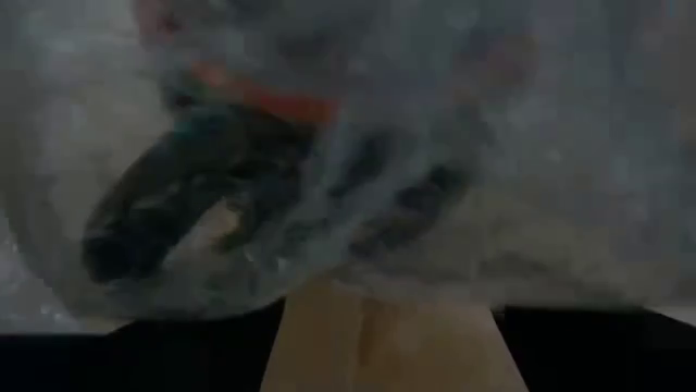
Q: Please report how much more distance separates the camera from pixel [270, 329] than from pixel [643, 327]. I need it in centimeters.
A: 2.9 cm
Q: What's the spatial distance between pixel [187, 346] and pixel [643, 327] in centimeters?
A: 7.5 cm
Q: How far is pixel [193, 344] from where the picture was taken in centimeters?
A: 5.6 cm
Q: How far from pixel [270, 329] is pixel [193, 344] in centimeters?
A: 3.4 cm
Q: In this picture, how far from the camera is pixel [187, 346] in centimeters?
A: 5.5 cm
